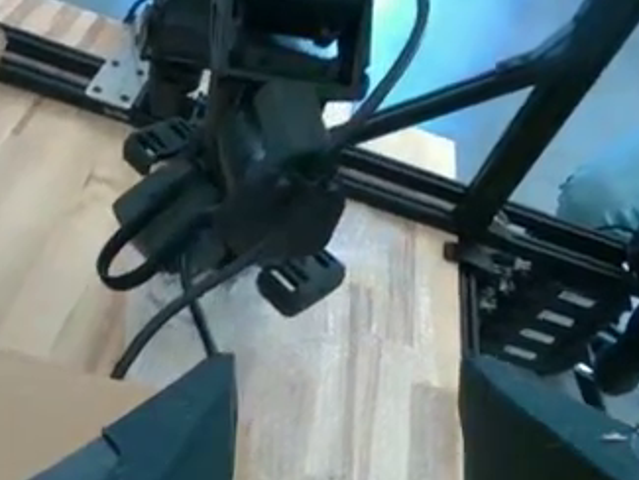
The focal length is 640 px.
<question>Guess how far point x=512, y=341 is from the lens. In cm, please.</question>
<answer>Approximately 85.4 cm.</answer>
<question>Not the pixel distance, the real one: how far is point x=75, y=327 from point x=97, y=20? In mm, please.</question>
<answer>Approximately 456 mm.</answer>
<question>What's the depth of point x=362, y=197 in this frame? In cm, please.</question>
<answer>Approximately 74.0 cm.</answer>
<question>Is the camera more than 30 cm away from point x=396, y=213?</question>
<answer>Yes.</answer>
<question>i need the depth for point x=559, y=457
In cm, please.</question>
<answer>Approximately 7.3 cm.</answer>
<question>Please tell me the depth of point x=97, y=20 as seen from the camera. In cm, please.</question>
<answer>Approximately 80.4 cm.</answer>
